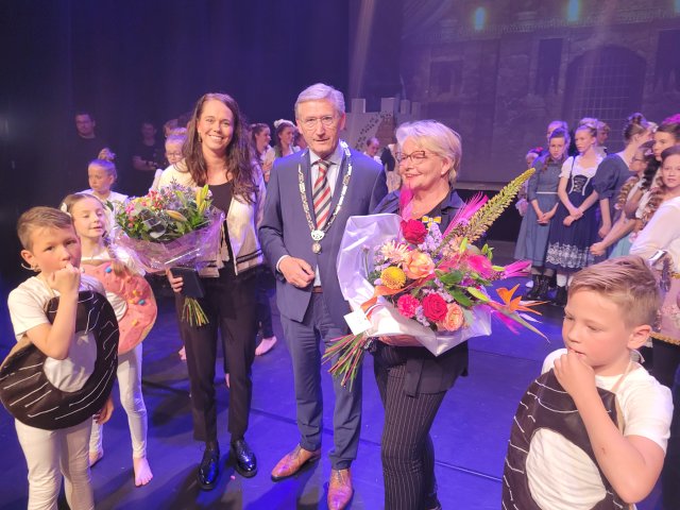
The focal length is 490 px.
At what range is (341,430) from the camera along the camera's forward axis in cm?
215

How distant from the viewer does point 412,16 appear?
908 cm

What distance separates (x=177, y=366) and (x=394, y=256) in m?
2.58

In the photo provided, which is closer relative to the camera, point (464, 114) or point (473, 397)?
point (473, 397)

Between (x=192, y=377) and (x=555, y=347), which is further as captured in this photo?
(x=555, y=347)

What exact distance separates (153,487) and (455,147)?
6.57ft

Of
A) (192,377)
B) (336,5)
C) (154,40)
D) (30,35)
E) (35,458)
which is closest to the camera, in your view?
(35,458)

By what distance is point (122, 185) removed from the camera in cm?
582

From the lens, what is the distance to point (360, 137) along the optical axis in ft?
31.3

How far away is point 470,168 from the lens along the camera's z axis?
877cm

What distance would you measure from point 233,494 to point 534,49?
8.35 meters

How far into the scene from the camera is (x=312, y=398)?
2260mm

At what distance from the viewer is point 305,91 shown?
204 centimetres

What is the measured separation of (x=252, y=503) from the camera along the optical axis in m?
2.15

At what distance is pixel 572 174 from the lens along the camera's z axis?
4.95 meters

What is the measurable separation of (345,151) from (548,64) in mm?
7366

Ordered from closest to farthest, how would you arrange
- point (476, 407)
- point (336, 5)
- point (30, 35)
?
point (476, 407)
point (30, 35)
point (336, 5)

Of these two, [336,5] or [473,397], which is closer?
[473,397]

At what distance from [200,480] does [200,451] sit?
11.3 inches

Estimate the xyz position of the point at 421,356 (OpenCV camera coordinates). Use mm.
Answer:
(269, 336, 1612)

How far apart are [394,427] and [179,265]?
41.3 inches

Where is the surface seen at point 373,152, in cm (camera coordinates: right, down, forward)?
(54, -167, 792)

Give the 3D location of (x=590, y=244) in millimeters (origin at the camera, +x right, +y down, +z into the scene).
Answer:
(2562, -103, 4988)
